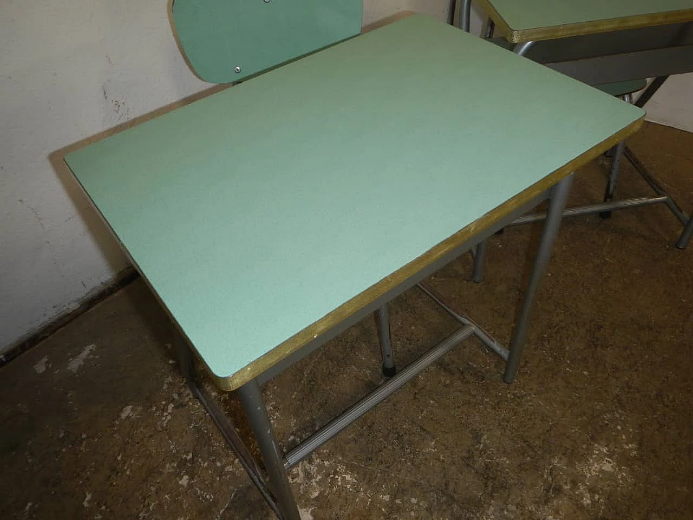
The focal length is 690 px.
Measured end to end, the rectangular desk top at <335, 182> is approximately 75.9 centimeters.
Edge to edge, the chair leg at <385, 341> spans 2.6 centimeters.
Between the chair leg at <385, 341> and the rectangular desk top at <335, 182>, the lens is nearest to the rectangular desk top.
